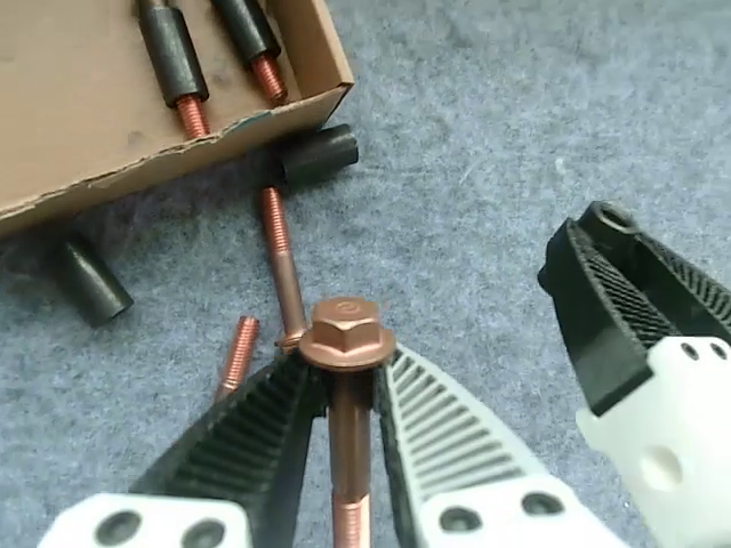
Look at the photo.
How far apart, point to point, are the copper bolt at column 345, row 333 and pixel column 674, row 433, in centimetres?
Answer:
It comes to 7.7 centimetres.
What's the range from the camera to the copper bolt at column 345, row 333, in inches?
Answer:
I'd estimate 4.4 inches.
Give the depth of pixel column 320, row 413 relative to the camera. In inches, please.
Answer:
4.7 inches, roughly.
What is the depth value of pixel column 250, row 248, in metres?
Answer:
Around 0.228 metres.
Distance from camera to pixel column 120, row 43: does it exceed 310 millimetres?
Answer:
No.
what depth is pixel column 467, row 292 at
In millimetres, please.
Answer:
It's roughly 254 millimetres from the lens.
